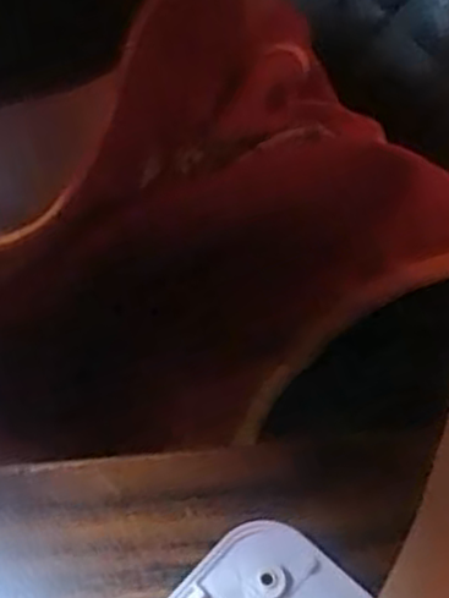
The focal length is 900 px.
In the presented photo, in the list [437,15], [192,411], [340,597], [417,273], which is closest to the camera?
[340,597]

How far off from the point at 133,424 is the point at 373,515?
0.659 feet

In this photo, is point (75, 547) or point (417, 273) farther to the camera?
point (417, 273)

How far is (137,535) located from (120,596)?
0.61 inches

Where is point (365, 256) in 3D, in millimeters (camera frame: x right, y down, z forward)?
(56, -17, 363)

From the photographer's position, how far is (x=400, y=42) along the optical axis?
0.590m

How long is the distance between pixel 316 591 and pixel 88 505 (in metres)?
0.060

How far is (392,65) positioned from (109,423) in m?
0.326

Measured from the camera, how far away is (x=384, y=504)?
0.212 m

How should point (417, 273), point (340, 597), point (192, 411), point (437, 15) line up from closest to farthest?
1. point (340, 597)
2. point (417, 273)
3. point (192, 411)
4. point (437, 15)

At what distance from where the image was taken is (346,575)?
0.676 feet

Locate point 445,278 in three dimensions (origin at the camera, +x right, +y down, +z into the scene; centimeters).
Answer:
(8.1, -0.7, 33.2)

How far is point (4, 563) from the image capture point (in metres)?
0.216

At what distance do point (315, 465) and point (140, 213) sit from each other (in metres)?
0.206

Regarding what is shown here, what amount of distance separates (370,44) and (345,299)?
11.79 inches

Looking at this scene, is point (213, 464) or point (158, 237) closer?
point (213, 464)

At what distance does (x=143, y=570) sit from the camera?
215 mm

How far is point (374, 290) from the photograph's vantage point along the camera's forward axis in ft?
1.154

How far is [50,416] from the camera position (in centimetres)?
40.7

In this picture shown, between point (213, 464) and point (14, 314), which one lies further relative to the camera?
point (14, 314)

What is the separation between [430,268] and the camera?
13.31 inches

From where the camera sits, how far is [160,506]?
222 millimetres

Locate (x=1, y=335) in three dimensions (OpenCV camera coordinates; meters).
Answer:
(-0.102, 0.017, 0.411)
